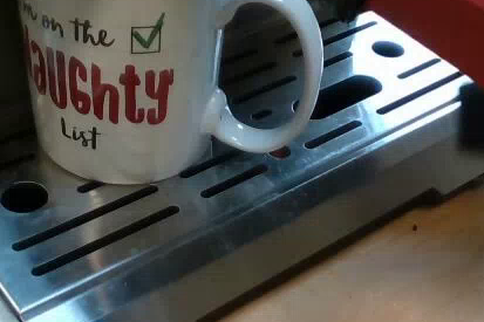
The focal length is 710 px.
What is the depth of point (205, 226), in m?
0.285
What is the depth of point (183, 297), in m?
0.279
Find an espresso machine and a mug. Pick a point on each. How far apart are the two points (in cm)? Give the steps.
Espresso machine: pixel (67, 283), depth ≈ 25.7 cm
Mug: pixel (121, 22), depth ≈ 24.4 cm
Offset across the image ≈ 9.3 cm
Depth offset = 25.7 − 24.4 = 1.3 cm
Distance = √(offset across the image² + depth offset²) = √(9.3² + 1.3²) = 9.4 cm
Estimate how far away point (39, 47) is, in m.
0.263
